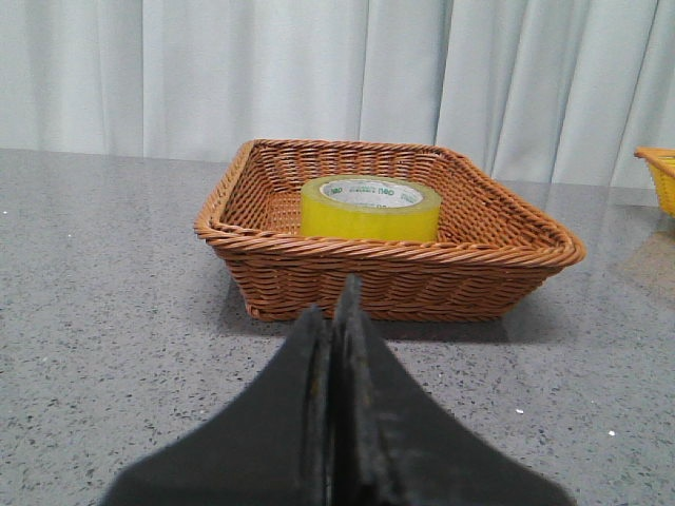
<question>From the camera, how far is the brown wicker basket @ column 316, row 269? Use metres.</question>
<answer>0.302 metres</answer>
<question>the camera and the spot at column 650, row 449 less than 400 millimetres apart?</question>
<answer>Yes</answer>
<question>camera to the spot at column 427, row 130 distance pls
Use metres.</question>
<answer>0.776 metres</answer>
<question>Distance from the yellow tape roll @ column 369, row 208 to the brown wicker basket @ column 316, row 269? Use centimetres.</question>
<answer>8.4 centimetres</answer>
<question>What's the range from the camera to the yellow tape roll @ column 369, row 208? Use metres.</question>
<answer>0.369 metres</answer>
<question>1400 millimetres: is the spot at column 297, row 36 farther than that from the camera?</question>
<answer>No</answer>
